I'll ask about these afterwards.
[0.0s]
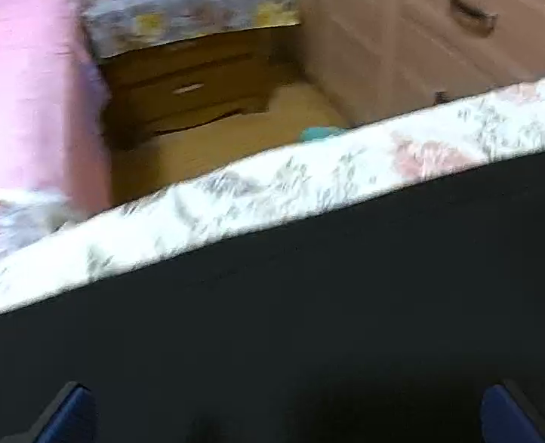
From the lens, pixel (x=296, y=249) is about 9 in away.
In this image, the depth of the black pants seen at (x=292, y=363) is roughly 7 in.
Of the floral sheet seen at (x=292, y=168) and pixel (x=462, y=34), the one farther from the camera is pixel (x=462, y=34).
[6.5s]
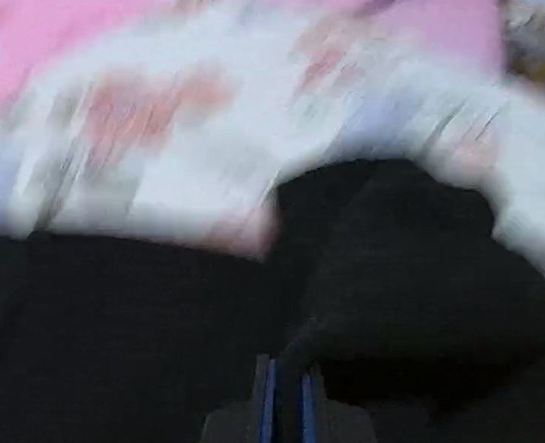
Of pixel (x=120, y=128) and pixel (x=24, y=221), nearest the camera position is pixel (x=24, y=221).
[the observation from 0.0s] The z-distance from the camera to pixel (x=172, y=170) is 50 in.
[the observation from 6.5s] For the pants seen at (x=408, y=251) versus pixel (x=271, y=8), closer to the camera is the pants seen at (x=408, y=251).
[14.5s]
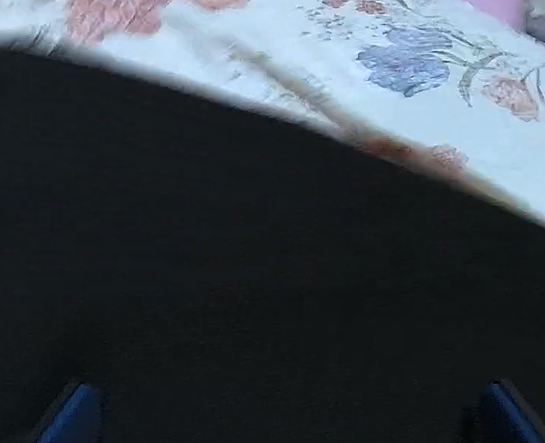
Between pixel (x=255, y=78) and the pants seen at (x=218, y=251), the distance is 5 in.
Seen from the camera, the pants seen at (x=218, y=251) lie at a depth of 5 in.
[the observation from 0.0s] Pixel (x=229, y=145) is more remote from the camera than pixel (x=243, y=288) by 44 in.
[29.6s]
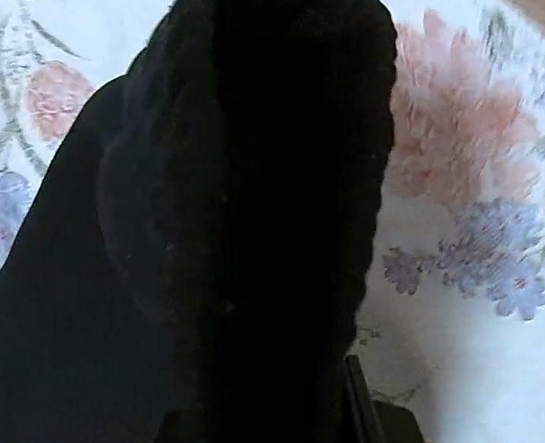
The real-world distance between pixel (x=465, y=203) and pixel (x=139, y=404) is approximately 7 in.
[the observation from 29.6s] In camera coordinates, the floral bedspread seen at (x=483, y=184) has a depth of 9 in.
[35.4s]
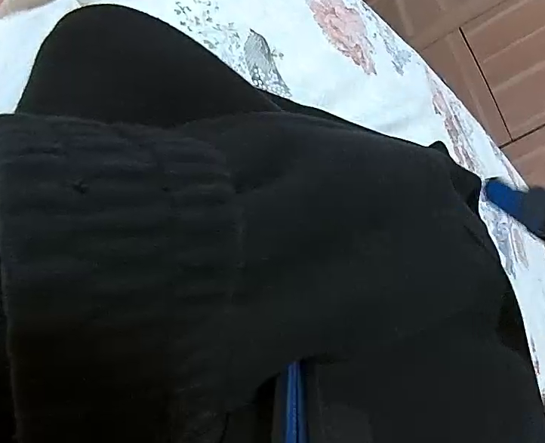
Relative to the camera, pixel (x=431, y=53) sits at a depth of 43 in.
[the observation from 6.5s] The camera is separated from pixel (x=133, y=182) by 11 in.
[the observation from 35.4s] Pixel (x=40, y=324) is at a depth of 3 in.
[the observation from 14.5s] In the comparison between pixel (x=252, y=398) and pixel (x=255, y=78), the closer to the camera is pixel (x=252, y=398).
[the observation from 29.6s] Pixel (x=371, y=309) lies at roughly 9 in from the camera.
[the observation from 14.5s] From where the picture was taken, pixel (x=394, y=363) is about 5 in away.
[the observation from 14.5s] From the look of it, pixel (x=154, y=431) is 4 in from the camera.
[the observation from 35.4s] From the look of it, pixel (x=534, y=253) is 23 in from the camera.
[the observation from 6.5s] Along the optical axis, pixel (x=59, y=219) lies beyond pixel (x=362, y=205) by 2 in.
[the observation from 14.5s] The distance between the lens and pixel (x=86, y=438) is 4 in.
